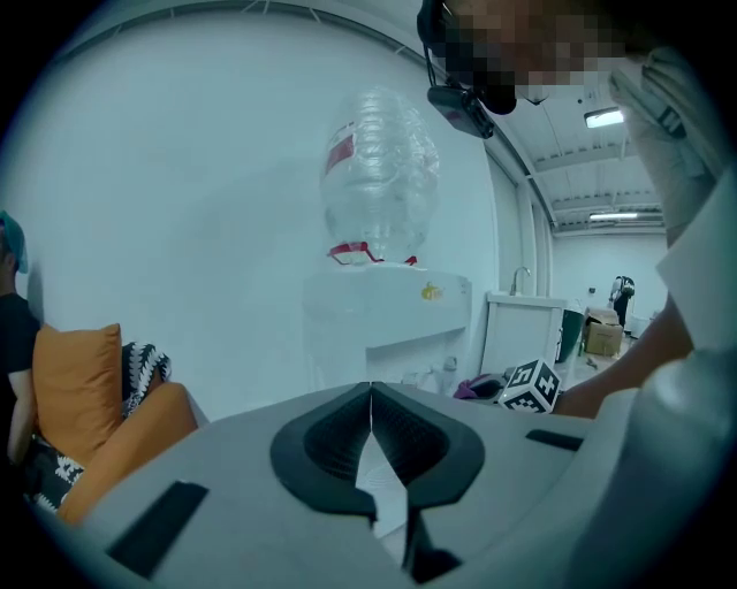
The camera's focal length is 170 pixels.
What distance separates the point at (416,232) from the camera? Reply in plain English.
I'd estimate 13.3 inches.
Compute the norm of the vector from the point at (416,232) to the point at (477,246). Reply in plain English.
About 40.0 inches.
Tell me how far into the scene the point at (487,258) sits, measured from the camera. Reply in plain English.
The depth is 46.0 inches.
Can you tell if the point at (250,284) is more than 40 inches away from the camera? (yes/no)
no
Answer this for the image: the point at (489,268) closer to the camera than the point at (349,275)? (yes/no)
no
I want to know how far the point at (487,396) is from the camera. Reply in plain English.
Close to 12.1 inches.
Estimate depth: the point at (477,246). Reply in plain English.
Roughly 42.5 inches from the viewpoint.
